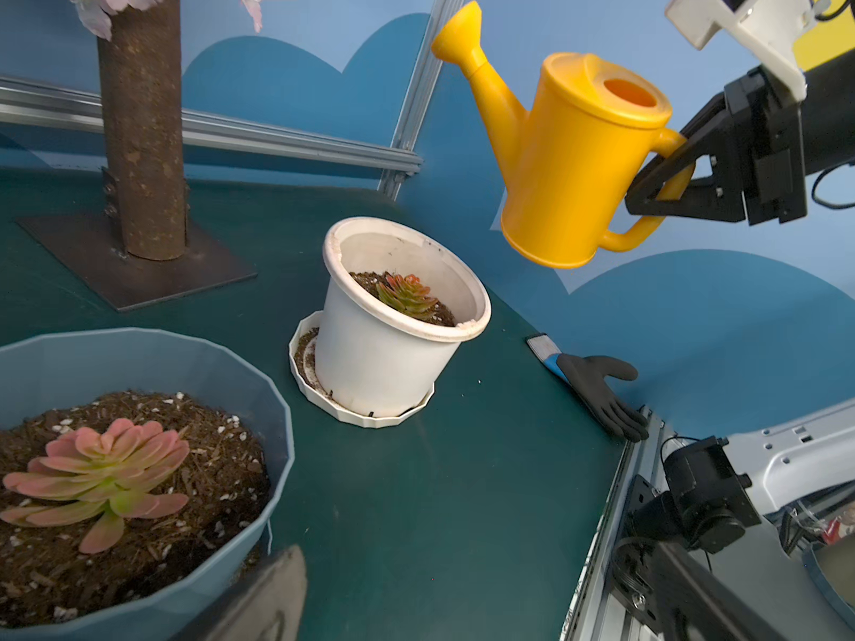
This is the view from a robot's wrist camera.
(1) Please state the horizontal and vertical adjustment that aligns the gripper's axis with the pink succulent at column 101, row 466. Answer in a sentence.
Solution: Go 0.173 meters left and 0.031 meters down.
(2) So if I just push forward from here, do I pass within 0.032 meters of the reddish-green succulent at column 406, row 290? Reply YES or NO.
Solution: NO
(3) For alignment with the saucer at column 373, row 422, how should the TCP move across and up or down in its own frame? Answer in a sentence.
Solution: It's 0.107 meters left and 0.138 meters down.
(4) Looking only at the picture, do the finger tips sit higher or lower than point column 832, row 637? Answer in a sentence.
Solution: The finger tips are higher in the picture.
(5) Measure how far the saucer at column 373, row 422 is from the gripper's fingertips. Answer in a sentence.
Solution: That's about 0.289 meters.
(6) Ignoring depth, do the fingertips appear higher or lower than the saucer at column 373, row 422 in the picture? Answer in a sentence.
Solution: The fingertips are lower in the picture.
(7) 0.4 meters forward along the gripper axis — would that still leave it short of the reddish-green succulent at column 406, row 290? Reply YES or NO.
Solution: NO
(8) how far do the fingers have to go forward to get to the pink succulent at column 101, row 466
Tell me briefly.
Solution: Around 0.062 meters to go.
